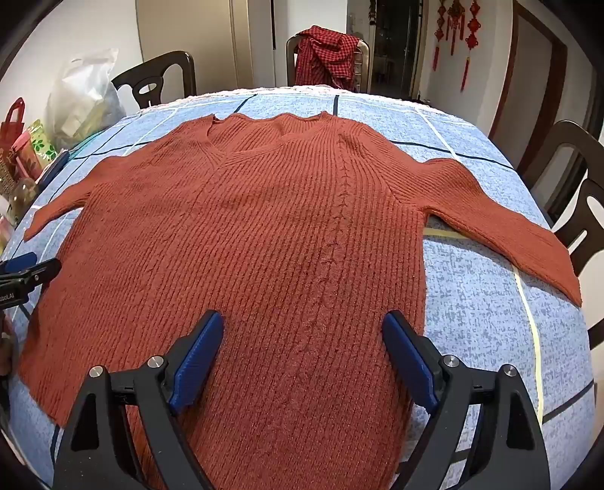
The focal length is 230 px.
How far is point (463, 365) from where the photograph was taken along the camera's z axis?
63mm

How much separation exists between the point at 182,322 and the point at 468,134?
46.7 centimetres

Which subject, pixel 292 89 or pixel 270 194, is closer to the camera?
pixel 270 194

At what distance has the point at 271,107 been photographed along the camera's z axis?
323 mm

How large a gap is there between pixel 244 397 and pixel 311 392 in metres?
0.031

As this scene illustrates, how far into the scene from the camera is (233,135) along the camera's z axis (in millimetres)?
253

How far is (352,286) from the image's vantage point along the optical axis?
124 mm

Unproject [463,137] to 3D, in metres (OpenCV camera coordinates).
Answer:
(0.271, -0.193, 0.279)

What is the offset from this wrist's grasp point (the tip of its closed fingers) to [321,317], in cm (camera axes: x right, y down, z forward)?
(1.0, -0.4, -1.4)

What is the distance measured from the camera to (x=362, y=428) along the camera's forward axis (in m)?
0.080

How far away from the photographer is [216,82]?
2.683 ft

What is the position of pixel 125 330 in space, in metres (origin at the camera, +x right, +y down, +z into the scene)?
(-0.107, 0.047, 0.107)

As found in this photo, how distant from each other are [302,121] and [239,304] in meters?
0.254

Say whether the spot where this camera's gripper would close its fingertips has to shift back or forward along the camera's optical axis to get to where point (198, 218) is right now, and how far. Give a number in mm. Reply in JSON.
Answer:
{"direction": "forward", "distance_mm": 29}

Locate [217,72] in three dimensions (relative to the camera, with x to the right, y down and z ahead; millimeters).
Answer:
(-378, -832, 778)

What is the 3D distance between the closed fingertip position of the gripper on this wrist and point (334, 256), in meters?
0.040

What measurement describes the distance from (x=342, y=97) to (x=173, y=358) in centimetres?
45.4

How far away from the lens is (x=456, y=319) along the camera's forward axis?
0.113 meters

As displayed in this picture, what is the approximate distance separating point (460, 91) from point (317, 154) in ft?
8.548

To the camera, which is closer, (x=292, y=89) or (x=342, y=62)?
(x=292, y=89)

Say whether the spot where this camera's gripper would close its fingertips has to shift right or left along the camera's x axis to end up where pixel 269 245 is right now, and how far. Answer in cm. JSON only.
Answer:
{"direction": "left", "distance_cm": 2.0}

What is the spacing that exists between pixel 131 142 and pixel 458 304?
0.502 m

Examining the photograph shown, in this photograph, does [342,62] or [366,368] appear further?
[342,62]

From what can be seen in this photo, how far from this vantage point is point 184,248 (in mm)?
142

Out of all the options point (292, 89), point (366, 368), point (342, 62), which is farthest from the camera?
point (342, 62)

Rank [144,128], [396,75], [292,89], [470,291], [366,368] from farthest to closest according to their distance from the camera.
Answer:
[396,75]
[292,89]
[144,128]
[470,291]
[366,368]

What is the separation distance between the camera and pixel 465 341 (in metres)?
0.104
